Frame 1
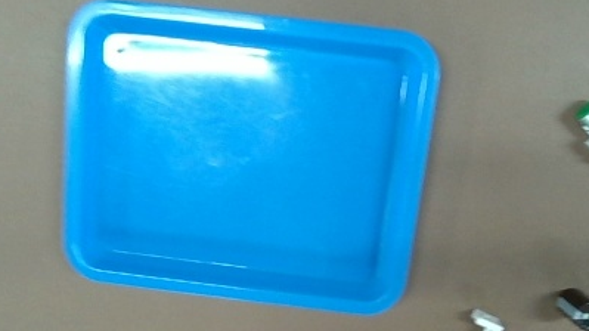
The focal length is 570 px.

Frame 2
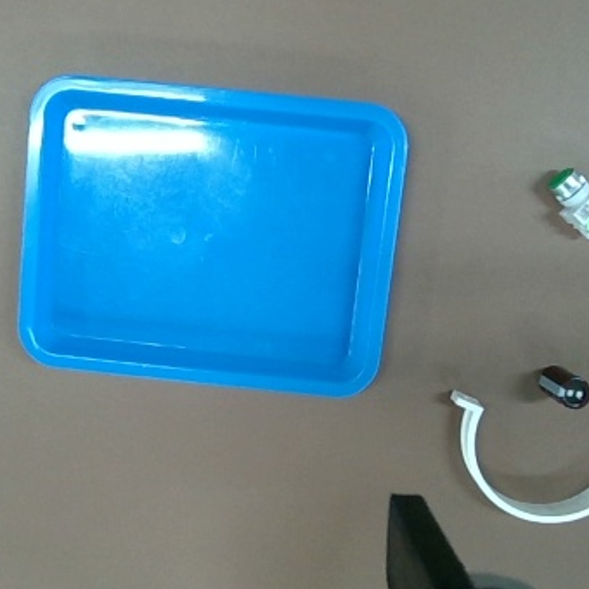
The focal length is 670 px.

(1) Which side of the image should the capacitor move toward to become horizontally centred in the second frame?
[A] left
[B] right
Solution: [A]
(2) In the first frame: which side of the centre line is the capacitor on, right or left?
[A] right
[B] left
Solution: [A]
